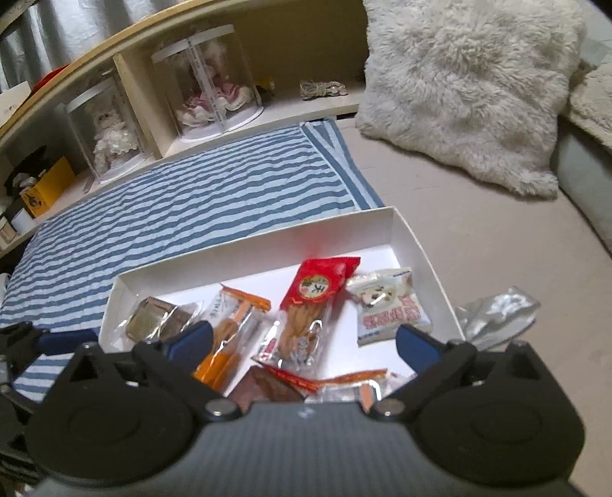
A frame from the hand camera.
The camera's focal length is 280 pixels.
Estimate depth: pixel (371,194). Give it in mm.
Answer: 355 mm.
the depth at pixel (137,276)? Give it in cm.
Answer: Maybe 28.1 cm.
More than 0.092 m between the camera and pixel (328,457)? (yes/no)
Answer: no
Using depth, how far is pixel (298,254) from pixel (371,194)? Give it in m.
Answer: 0.137 m
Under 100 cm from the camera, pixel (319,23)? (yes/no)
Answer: yes
